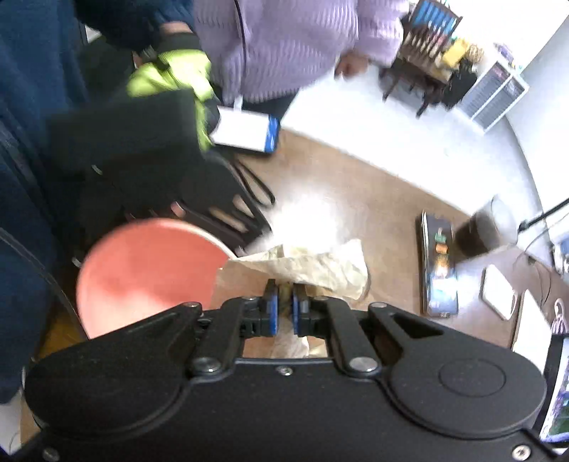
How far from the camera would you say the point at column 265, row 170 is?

approximately 13.7 inches

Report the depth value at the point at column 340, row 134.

approximately 53.4 inches

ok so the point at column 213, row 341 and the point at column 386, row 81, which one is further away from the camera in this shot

the point at column 386, row 81

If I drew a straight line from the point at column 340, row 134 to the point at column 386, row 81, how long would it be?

approximately 29.8 inches

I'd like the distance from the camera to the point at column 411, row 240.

approximately 13.1 inches

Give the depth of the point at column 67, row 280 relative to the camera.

approximately 10.3 inches

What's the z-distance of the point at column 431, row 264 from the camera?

approximately 12.6 inches

